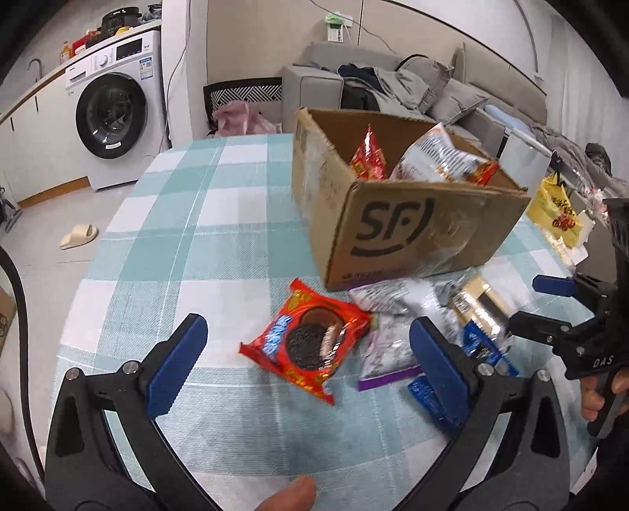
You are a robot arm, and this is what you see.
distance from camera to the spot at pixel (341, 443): 13.6cm
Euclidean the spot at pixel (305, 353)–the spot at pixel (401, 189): 13.3cm
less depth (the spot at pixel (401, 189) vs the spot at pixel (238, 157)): the spot at pixel (401, 189)
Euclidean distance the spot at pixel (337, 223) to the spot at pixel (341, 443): 16.9cm
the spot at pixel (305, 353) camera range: 16.1cm
